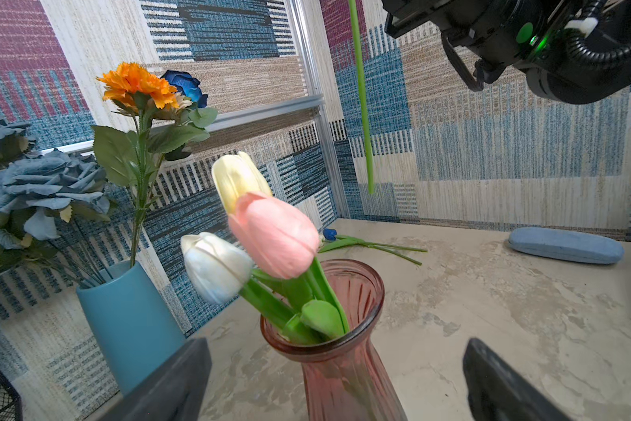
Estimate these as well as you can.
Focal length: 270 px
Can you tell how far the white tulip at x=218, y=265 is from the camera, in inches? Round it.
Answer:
6 in.
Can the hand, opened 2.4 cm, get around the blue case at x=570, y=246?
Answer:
No.
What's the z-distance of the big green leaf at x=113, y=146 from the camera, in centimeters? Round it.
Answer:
34 cm.
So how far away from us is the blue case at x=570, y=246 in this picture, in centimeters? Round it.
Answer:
47 cm.
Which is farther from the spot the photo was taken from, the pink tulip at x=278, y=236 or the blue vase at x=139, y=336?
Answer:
The blue vase.
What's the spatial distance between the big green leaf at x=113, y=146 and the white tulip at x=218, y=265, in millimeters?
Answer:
307 mm.
